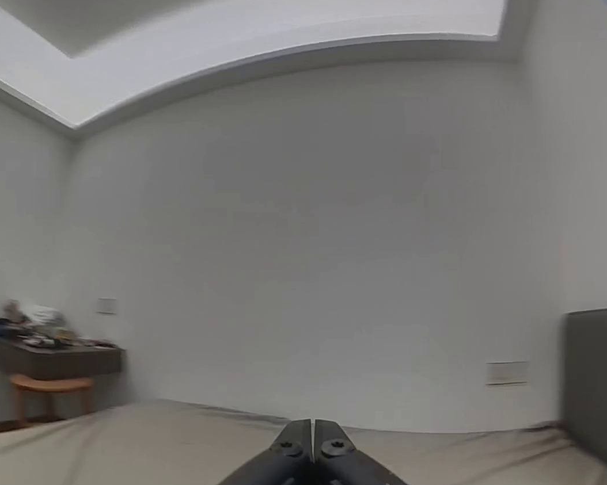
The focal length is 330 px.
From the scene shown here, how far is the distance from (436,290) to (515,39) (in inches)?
55.53

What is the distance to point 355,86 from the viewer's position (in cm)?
165.3

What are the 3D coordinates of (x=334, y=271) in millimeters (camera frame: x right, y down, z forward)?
(139, 130, 1443)

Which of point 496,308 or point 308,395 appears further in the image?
point 308,395

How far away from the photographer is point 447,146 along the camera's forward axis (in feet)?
4.68

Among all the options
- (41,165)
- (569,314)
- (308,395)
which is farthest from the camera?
(41,165)

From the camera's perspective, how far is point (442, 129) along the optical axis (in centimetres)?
145.4

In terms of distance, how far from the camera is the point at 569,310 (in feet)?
3.49

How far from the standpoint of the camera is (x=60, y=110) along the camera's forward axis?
82.23 inches

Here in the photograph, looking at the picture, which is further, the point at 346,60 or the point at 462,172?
the point at 346,60

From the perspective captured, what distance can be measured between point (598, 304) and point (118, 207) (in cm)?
260.7

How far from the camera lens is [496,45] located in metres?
1.36

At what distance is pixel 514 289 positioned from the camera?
3.897ft

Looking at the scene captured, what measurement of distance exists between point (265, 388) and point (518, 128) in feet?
5.81

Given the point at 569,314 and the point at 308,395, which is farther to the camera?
the point at 308,395

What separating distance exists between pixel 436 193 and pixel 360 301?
597 mm

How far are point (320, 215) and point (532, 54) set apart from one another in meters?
1.39

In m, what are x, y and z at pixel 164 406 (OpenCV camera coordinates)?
(-0.719, 0.809, 1.420)

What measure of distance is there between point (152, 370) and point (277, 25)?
2.12 meters

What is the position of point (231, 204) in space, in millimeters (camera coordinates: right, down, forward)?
(-379, -203, 1691)

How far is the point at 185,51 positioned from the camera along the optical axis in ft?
6.15

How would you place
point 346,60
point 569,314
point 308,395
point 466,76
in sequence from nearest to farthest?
point 569,314 < point 308,395 < point 466,76 < point 346,60

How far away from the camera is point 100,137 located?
7.387ft
